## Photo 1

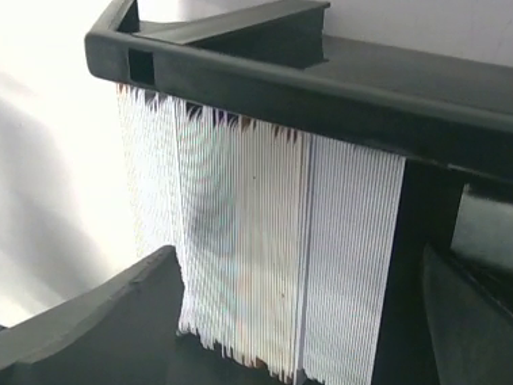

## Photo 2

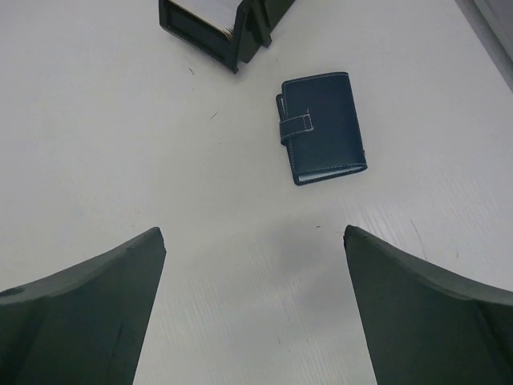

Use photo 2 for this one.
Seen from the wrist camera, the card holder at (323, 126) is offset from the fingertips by three inches to the right.
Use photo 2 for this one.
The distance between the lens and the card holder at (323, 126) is thirteen inches.
